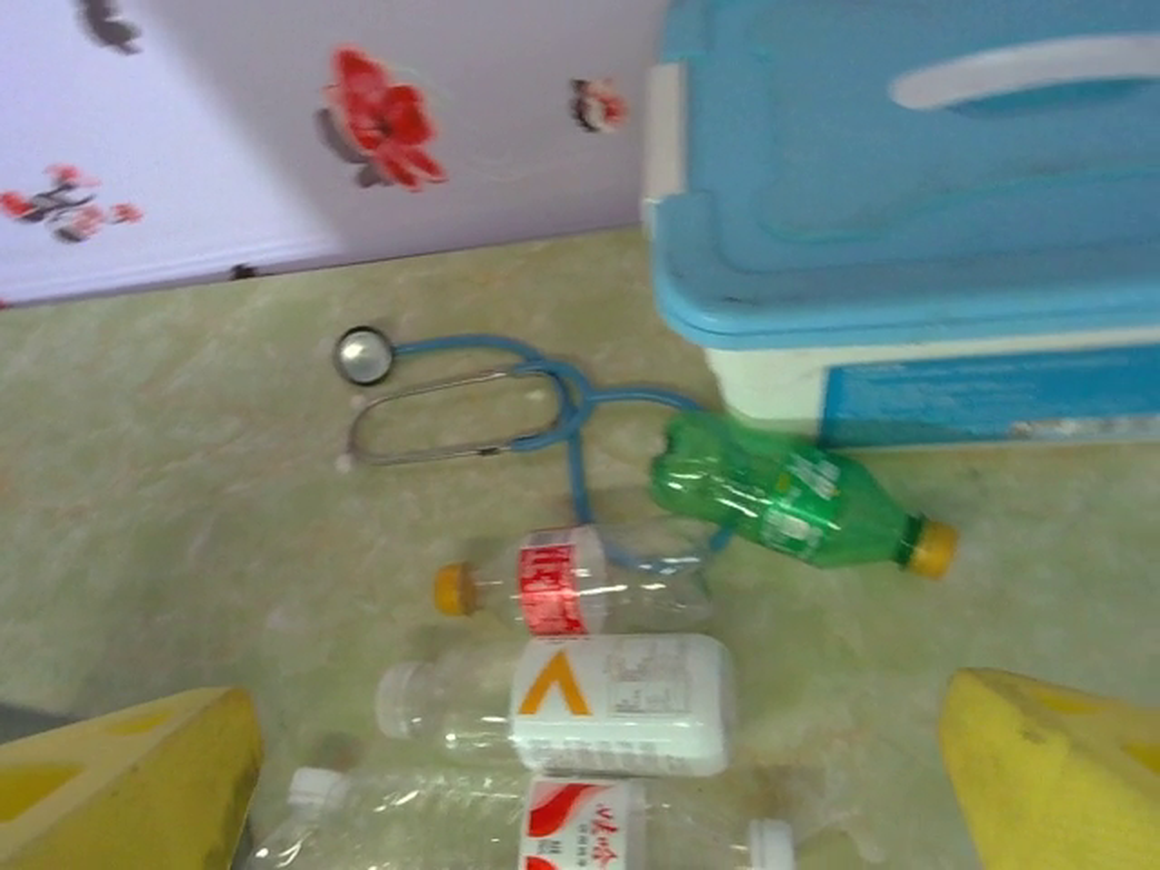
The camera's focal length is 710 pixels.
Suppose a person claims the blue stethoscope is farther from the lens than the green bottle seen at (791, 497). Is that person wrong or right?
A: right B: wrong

A

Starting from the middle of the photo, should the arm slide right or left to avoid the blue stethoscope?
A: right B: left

A

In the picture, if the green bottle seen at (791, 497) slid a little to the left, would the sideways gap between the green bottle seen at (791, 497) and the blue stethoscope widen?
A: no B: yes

A

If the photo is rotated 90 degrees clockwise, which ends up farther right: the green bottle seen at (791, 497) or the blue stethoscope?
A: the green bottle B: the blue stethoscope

B

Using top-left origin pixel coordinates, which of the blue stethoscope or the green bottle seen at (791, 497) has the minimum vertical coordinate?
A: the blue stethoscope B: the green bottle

A

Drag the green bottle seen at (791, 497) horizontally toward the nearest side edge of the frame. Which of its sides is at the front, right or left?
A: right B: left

A

